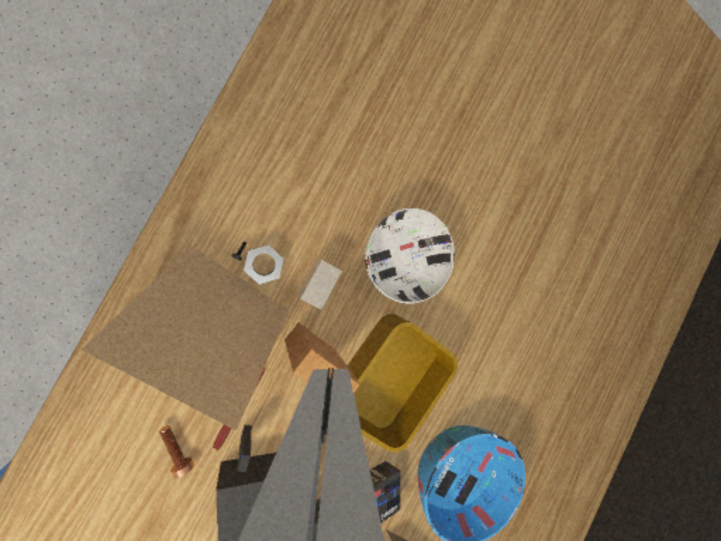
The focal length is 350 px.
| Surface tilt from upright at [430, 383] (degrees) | 0 |
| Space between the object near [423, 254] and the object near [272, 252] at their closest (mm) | 92 |
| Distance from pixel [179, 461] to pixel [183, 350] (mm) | 165 |
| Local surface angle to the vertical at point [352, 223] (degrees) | 90 |
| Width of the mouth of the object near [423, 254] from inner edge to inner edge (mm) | 109 |
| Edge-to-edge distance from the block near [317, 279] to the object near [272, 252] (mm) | 29 |
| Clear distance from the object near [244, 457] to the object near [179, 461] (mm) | 52 |
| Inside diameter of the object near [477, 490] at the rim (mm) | 143 |
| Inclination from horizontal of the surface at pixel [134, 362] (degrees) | 54 |
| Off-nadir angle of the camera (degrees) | 17 |
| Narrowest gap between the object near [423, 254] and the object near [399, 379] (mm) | 21 |
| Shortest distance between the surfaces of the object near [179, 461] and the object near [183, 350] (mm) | 81 |
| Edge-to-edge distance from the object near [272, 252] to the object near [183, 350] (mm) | 8 |
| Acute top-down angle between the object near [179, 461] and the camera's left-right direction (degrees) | 71 |
